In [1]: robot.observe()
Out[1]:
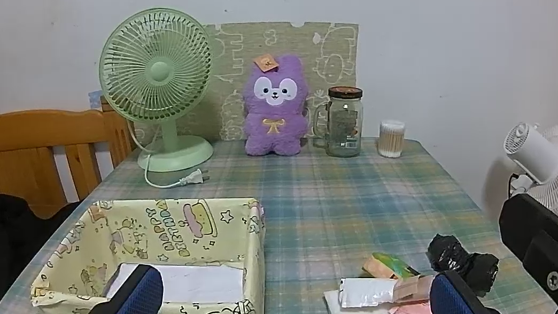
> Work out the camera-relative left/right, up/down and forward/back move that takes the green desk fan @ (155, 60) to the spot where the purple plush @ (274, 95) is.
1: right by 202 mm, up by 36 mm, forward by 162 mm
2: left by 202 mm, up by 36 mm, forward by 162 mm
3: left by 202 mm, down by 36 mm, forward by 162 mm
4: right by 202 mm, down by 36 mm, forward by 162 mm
4: right by 202 mm, down by 36 mm, forward by 162 mm
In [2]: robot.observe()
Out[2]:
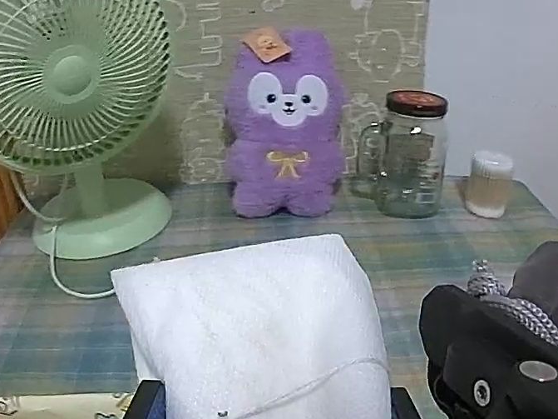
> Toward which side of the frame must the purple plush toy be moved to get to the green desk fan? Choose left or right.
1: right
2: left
2: left
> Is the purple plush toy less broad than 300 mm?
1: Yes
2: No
1: Yes
